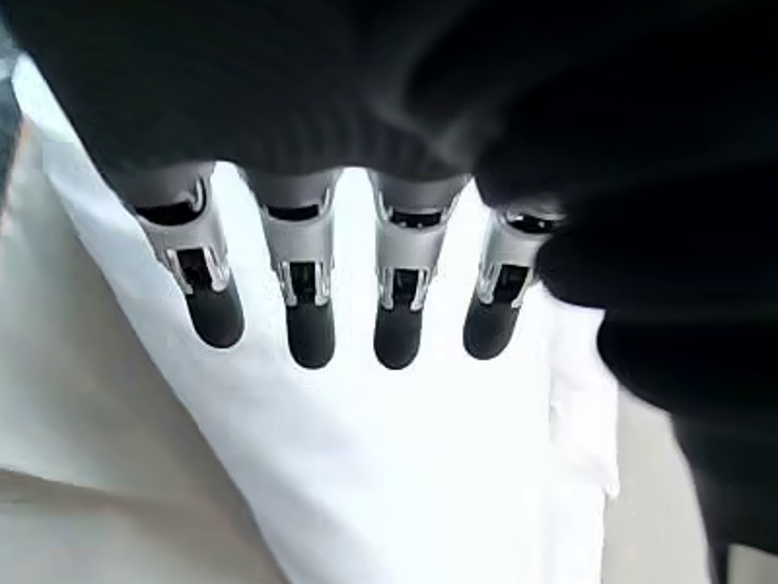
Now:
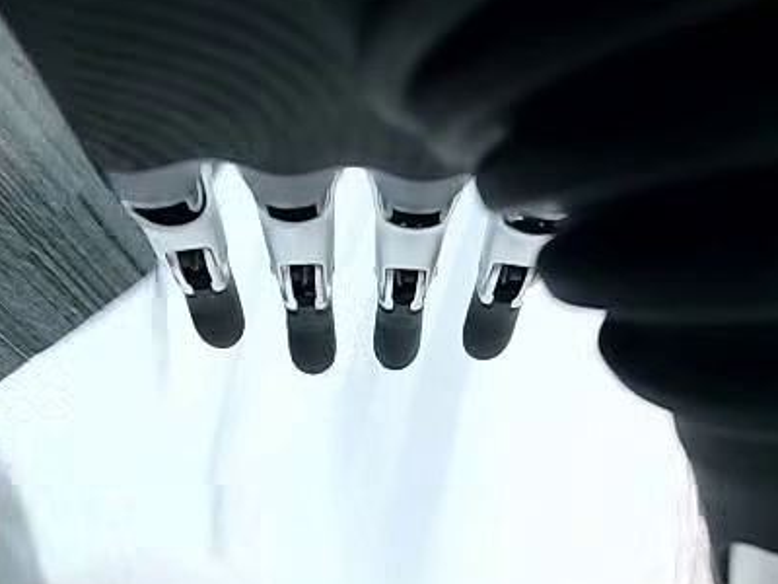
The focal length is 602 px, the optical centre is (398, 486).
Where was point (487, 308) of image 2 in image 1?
on the gripper
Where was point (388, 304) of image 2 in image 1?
on the gripper
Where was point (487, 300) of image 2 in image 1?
on the gripper
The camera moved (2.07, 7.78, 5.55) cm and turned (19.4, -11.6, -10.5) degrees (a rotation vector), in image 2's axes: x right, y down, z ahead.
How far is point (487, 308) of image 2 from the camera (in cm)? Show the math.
In image 1: it moves with the camera, so can't triangulate
Depth by eye ≈ 16.2 cm
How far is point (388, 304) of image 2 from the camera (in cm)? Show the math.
In image 1: it moves with the camera, so can't triangulate
Depth by eye ≈ 16.0 cm
